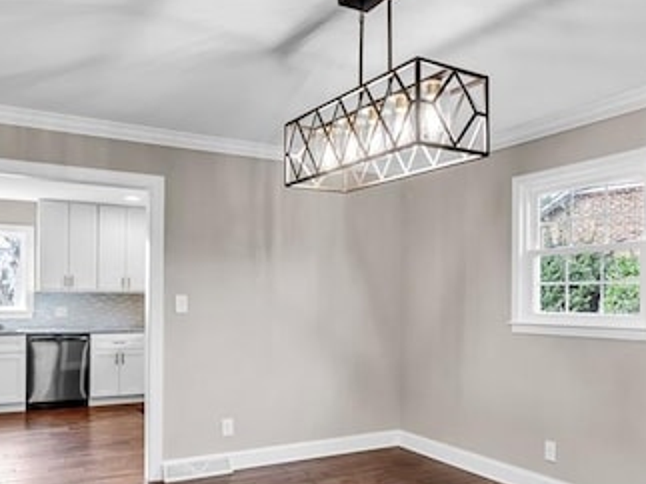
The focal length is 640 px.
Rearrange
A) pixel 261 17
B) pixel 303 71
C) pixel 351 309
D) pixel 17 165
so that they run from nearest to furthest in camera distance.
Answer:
pixel 261 17, pixel 303 71, pixel 17 165, pixel 351 309

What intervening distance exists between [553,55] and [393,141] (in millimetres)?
1302

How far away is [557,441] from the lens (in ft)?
12.6

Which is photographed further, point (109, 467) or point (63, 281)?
point (63, 281)

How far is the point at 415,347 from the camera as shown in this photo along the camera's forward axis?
5.24m

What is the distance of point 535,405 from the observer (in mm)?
4037

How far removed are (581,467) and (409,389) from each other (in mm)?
1834

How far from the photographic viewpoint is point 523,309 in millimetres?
4236

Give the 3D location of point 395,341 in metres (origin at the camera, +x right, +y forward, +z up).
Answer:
(0.63, 5.38, -0.86)

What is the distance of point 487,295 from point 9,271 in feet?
20.5

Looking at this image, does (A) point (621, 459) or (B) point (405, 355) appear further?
(B) point (405, 355)

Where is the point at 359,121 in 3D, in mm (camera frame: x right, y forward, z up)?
(148, 2520, 459)

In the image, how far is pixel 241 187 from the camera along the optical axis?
4.94m

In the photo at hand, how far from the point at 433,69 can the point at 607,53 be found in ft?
2.78

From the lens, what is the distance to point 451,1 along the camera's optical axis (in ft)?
8.52

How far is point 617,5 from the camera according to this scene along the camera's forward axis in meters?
2.55

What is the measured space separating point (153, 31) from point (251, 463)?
3.14 metres

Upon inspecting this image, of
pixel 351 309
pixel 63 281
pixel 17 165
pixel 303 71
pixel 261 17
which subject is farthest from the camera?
pixel 63 281

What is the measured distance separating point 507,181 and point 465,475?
7.01 feet

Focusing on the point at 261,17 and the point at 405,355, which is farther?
the point at 405,355

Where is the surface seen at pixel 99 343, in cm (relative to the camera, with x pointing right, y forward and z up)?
(-262, 776, -122)

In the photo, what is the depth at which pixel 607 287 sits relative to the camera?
3.72 m

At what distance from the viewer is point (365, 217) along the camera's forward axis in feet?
17.6
